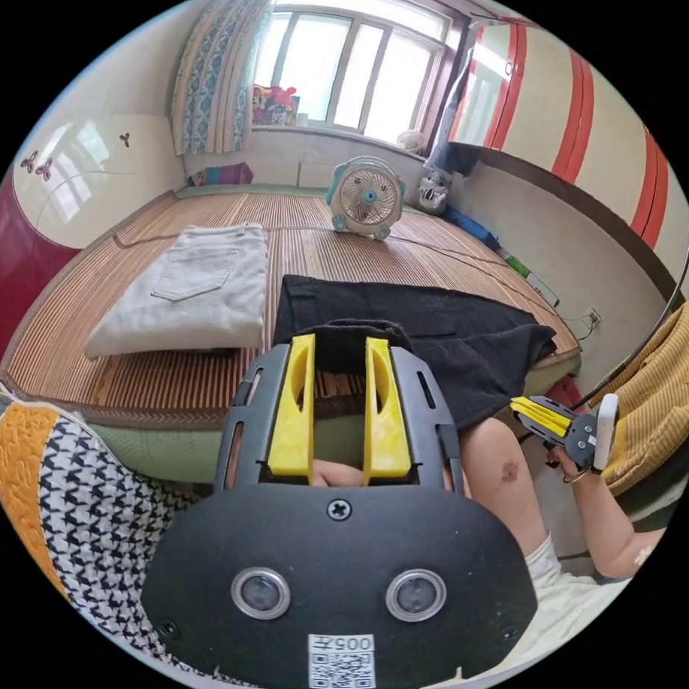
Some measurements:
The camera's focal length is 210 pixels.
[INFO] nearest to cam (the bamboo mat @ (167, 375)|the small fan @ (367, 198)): The bamboo mat
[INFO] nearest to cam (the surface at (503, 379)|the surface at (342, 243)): The surface at (503, 379)
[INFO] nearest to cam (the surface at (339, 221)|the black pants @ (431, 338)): The black pants @ (431, 338)
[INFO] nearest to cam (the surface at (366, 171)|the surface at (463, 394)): The surface at (463, 394)
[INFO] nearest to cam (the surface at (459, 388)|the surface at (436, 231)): The surface at (459, 388)
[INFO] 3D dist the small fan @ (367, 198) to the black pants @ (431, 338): 0.666 m
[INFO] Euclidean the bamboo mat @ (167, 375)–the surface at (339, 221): 0.827 m
